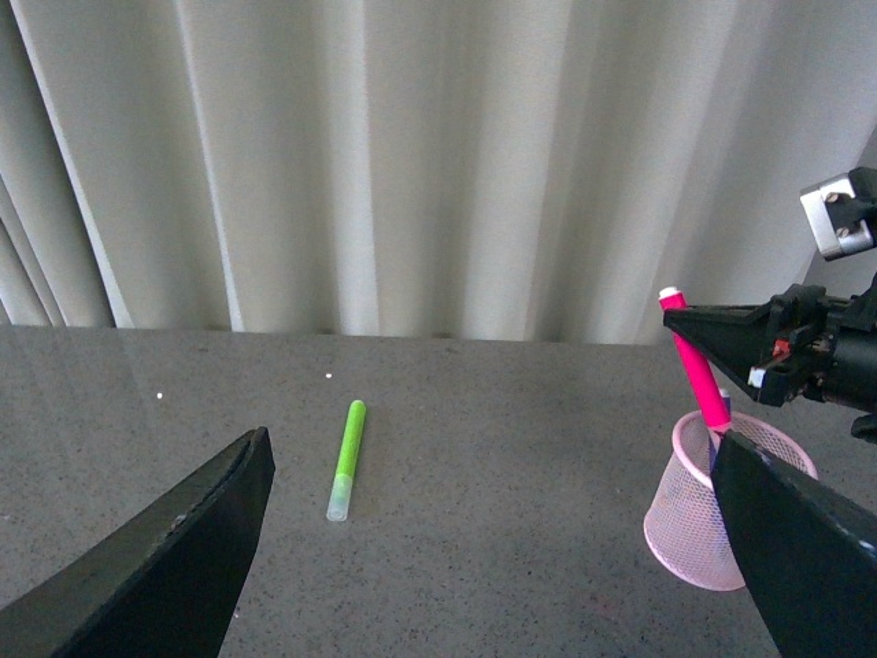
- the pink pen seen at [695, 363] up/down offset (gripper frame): 112mm down
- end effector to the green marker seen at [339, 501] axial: 235mm
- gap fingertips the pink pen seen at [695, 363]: 276mm
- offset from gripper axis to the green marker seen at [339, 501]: 87mm left, then 262mm down
